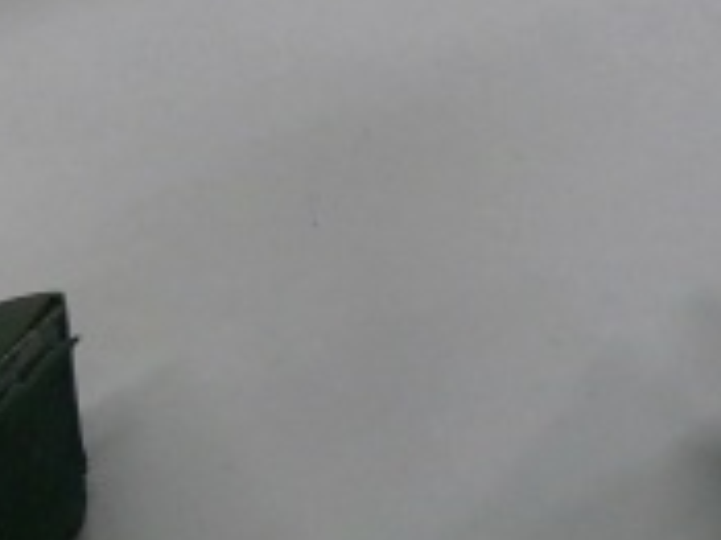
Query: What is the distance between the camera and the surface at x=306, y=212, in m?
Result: 0.126 meters
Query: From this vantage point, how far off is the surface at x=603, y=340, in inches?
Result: 4.6 inches
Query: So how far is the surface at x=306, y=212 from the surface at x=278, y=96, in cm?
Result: 2.1 centimeters
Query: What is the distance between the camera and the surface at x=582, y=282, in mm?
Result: 121 millimeters
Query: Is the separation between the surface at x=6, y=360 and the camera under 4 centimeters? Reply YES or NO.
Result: NO
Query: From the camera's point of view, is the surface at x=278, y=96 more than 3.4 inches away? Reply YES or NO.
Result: YES
